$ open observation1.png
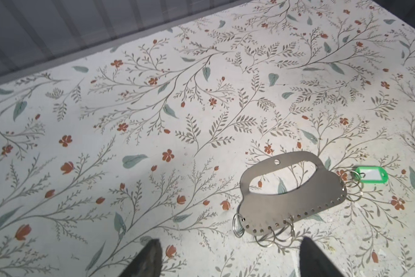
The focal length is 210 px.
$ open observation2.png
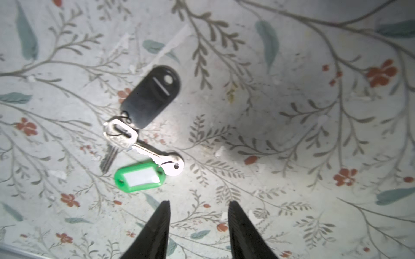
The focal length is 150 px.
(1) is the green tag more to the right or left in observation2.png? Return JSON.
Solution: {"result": "left"}
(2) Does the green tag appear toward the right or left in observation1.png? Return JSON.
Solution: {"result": "right"}
